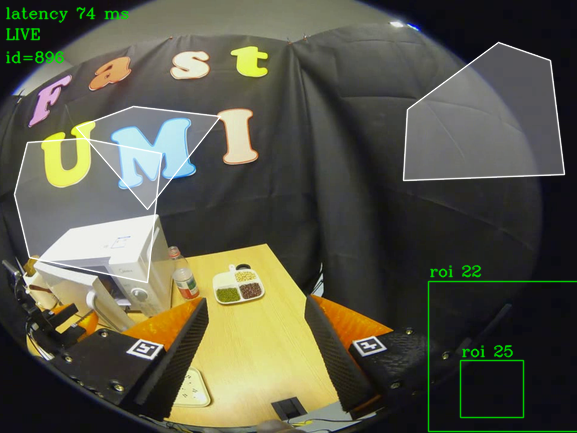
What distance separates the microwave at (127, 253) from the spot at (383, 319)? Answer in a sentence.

Going straight from the microwave at (127, 253) to the spot at (383, 319) covers 0.909m.

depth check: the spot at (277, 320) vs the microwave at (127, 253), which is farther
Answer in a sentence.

Between the spot at (277, 320) and the microwave at (127, 253), the greater distance from the camera belongs to the spot at (277, 320).

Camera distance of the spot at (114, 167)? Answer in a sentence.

The range from the camera to the spot at (114, 167) is 0.530m.

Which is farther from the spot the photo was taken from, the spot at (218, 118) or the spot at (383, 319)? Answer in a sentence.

Comparing the spot at (218, 118) with the spot at (383, 319), the object at greater depth is the spot at (218, 118).

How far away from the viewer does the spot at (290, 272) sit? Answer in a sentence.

Along the camera's viewing axis, the spot at (290, 272) is 1.065m out.

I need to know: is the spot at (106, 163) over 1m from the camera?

No.

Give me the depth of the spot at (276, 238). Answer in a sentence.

Seen from the camera, the spot at (276, 238) lies at a depth of 0.993m.

